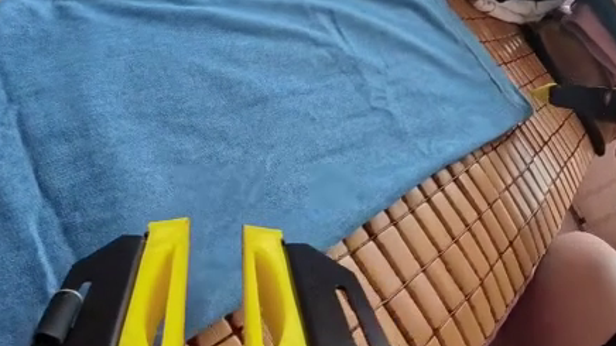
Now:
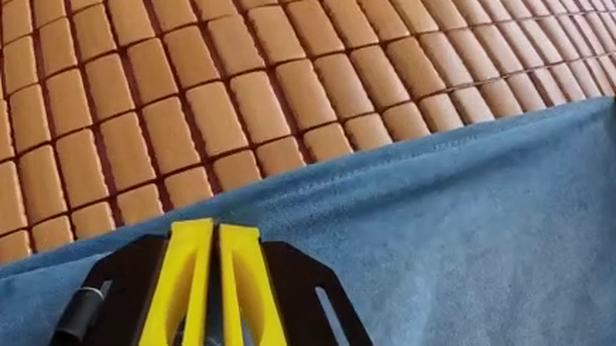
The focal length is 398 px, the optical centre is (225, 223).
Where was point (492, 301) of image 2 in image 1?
out of view
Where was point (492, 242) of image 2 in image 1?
out of view
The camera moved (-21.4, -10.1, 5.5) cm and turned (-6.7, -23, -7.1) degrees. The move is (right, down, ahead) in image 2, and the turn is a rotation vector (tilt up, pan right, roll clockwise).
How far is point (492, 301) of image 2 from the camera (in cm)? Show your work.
In image 1: out of view, so can't triangulate
Estimated depth ≈ 15.2 cm
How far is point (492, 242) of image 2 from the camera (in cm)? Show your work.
In image 1: out of view, so can't triangulate
Estimated depth ≈ 15.9 cm
